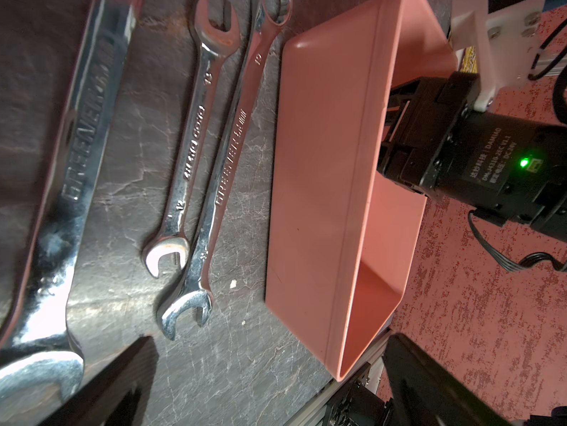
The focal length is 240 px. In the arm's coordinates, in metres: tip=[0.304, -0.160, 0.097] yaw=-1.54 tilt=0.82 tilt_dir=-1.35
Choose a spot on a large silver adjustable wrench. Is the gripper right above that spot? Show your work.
Large silver adjustable wrench: at (32, 353)
Going straight down, the gripper lands at: (172, 263)
Gap right in the image ≈ -0.067 m
Gap up in the image ≈ -0.015 m
Image right, in the arm's axes = (cos(yaw), sin(yaw)) = (cos(-1.54), sin(-1.54)) = (0.031, -1.000)
Image up, in the arm's axes = (-sin(yaw), cos(yaw)) = (1.000, 0.031)
Move = gap right · image right + gap up · image up = -0.067 · (0.031, -1.000) + (-0.015) · (1.000, 0.031) = (-0.017, 0.067) m
New position = tip + move = (0.304, -0.160) + (-0.017, 0.067) = (0.287, -0.093) m
Distance to move = √((-0.017)² + 0.067²) = 0.069 m
Lined up (within 0.02 m)? 0.069 ≥ 0.02, so no
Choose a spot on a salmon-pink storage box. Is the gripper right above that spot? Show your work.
Salmon-pink storage box: at (346, 220)
Going straight down, the gripper lands at: (172, 263)
Gap right in the image ≈ 0.075 m
Gap up in the image ≈ 0.027 m
Image right, in the arm's axes = (cos(yaw), sin(yaw)) = (cos(-1.54), sin(-1.54)) = (0.031, -1.000)
Image up, in the arm's axes = (-sin(yaw), cos(yaw)) = (1.000, 0.031)
Move = gap right · image right + gap up · image up = 0.075 · (0.031, -1.000) + 0.027 · (1.000, 0.031) = (0.029, -0.074) m
New position = tip + move = (0.304, -0.160) + (0.029, -0.074) = (0.333, -0.234) m
Distance to move = √(0.029² + (-0.074)²) = 0.079 m
Lined up (within 0.02 m)? 0.079 ≥ 0.02, so no
